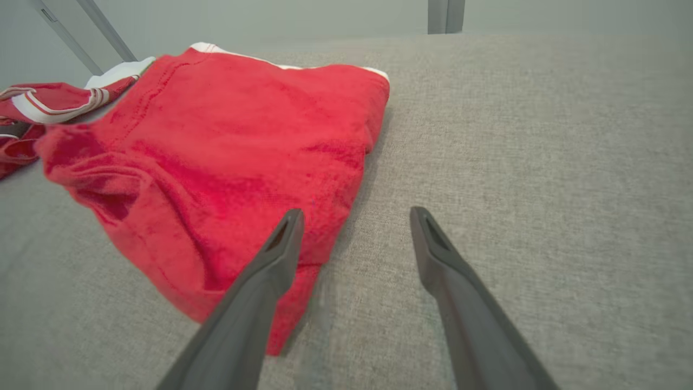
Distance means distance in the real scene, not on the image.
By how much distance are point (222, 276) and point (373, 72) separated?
14.6cm

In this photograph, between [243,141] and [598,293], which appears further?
[243,141]

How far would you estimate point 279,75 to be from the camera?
0.167 m

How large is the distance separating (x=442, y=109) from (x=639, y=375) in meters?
0.164

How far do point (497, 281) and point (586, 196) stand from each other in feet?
0.217

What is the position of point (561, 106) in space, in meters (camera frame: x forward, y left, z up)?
(0.170, -0.139, 0.057)

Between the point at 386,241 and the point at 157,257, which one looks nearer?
the point at 157,257

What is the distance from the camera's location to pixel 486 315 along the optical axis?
0.065 m

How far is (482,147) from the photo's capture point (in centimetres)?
16.0

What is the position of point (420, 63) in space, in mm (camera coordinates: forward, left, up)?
(241, -67, 119)

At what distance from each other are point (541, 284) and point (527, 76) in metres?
0.163

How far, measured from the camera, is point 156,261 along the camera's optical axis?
99mm

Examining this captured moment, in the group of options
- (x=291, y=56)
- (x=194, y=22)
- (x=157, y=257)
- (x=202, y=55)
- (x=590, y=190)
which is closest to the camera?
(x=157, y=257)

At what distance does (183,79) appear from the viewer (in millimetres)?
172

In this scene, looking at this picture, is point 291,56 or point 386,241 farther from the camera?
point 291,56

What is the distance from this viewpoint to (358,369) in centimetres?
10.7

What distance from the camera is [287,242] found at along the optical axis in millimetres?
90

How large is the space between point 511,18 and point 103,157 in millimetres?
645

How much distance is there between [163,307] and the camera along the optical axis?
141mm

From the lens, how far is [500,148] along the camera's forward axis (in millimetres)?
157

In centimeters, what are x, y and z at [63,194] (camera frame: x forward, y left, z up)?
(22.7, 25.2, 0.0)

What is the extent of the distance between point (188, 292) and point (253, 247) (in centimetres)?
2.8

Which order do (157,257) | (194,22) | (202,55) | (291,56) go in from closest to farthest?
(157,257) → (202,55) → (291,56) → (194,22)
